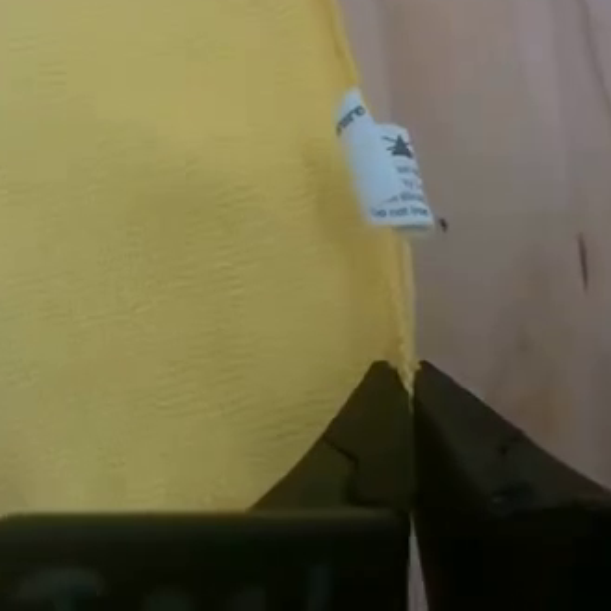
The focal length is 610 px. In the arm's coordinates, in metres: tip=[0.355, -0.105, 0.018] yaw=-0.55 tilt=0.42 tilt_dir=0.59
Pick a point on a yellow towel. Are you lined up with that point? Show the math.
Yellow towel: at (71, 279)
Going straight down, the gripper lands at: (358, 362)
Error right in the image ≈ -0.060 m
Error up in the image ≈ 0.018 m
Image right, in the arm's axes = (cos(yaw), sin(yaw)) = (cos(-0.55), sin(-0.55)) = (0.853, -0.523)
Image up, in the arm's axes = (-sin(yaw), cos(yaw)) = (0.523, 0.853)
Move = error right × image right + error up × image up = -0.060 × (0.853, -0.523) + 0.018 × (0.523, 0.853) = (-0.042, 0.047) m
New position = tip + move = (0.355, -0.105) + (-0.042, 0.047) = (0.313, -0.058) m
Distance to move = √((-0.042)² + 0.047²) = 0.063 m
Lined up (within 0.02 m)? 0.063 ≥ 0.02, so no
